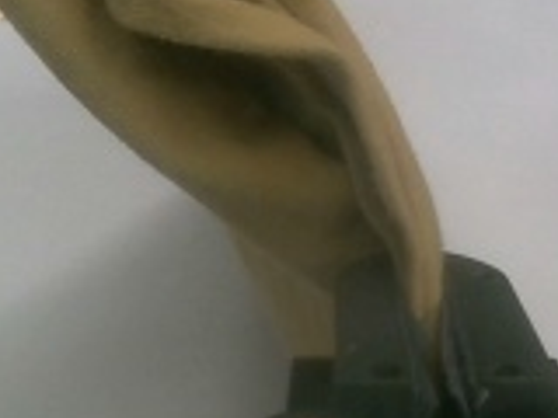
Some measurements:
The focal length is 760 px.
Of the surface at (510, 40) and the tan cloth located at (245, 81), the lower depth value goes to the tan cloth located at (245, 81).
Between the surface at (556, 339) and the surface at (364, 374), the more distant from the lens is the surface at (556, 339).
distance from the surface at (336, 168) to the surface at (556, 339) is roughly 181 millimeters
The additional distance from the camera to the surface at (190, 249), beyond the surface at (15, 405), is 48 millimeters.
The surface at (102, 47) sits 108 millimeters from the camera.
